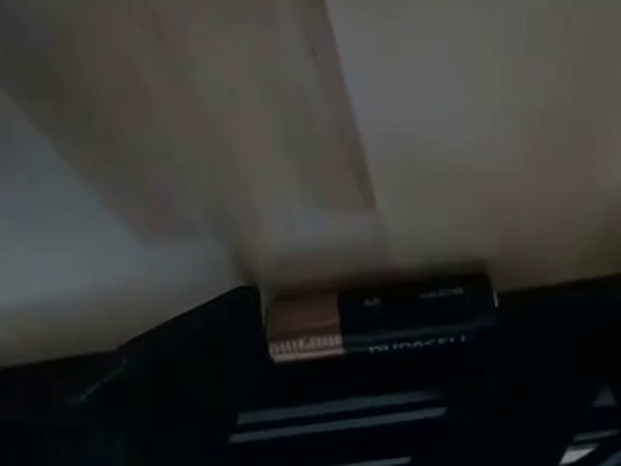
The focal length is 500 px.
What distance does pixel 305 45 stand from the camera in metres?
0.066

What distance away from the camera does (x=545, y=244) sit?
0.324 feet

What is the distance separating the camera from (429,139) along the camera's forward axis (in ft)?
0.254

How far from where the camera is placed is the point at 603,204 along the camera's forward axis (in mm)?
88

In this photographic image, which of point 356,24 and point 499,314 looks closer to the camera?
point 356,24

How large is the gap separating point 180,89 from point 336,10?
0.025 metres

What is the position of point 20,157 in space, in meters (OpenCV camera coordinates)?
(-0.045, -0.012, 0.084)

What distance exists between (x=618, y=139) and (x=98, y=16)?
7.7 cm

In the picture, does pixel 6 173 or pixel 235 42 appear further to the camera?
pixel 6 173

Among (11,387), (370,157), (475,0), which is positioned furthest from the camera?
(11,387)

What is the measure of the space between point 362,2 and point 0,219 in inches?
2.98

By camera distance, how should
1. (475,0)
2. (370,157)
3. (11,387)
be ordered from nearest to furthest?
(475,0), (370,157), (11,387)

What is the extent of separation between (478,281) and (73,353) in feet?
0.348

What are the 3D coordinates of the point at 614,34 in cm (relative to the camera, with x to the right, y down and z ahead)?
(4.0, -2.6, 6.1)

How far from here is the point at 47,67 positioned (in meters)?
0.071

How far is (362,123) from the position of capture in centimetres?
7.6

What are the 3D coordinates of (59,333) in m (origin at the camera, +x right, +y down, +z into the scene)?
(-0.060, 0.024, 0.132)

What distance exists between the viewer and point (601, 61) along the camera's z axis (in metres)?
0.065

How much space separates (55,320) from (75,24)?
0.083 m

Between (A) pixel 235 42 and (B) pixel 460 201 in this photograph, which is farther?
(B) pixel 460 201

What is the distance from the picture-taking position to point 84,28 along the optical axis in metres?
0.066

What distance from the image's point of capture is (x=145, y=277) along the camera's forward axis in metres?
0.111

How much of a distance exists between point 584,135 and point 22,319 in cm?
12.7
